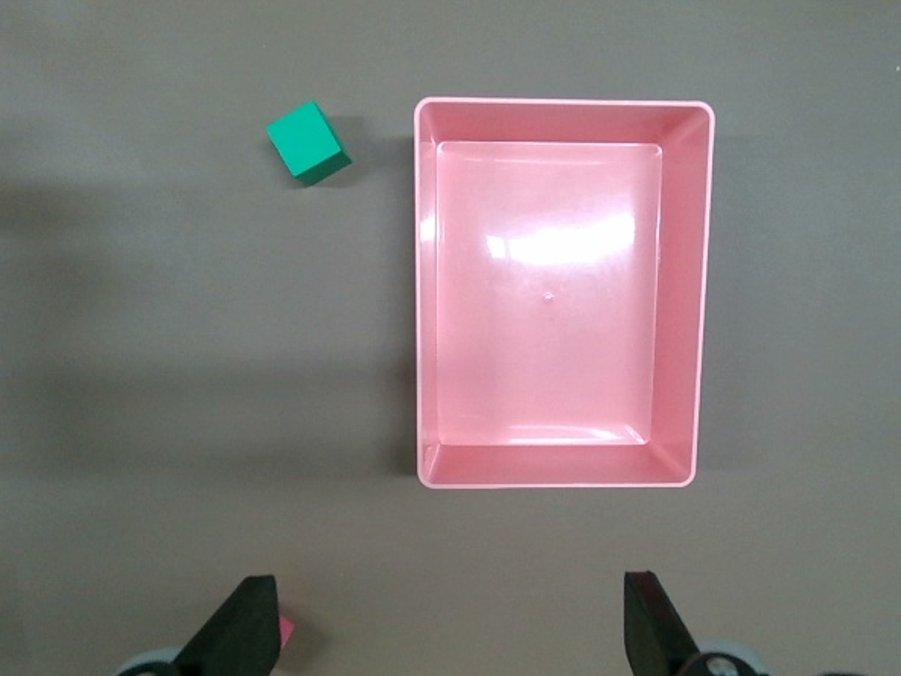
### distance camera the green cube @ (312, 153)
I need it in mm. Leave out the unit.
507

### How far should the hand move laterally to line up with the green cube @ (312, 153)? I need it in mm.
left: 140

### Please report the up or down distance, in the wrist camera image, between the gripper's pointing line and the green cube @ (312, 153). I need it in mm.
up: 204

